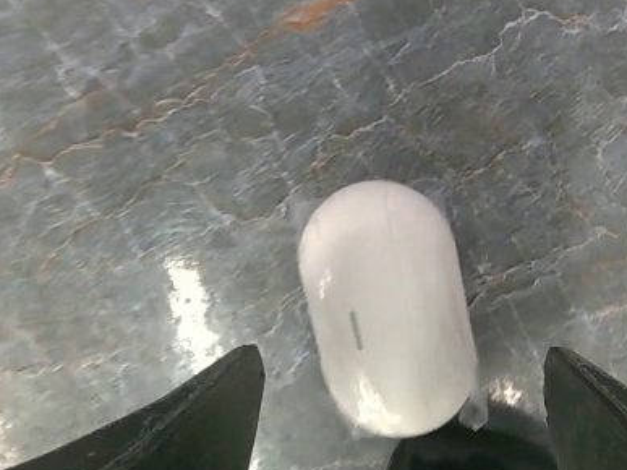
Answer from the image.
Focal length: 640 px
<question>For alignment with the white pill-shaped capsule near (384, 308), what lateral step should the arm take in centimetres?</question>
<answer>0.4 cm to the left.</answer>
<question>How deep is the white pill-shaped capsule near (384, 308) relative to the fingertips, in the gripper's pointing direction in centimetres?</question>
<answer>1.2 cm.</answer>
